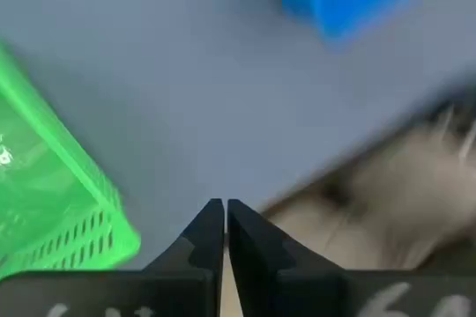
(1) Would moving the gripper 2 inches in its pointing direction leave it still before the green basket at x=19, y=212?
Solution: Yes
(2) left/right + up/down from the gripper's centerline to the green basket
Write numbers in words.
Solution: Left six inches / down two inches
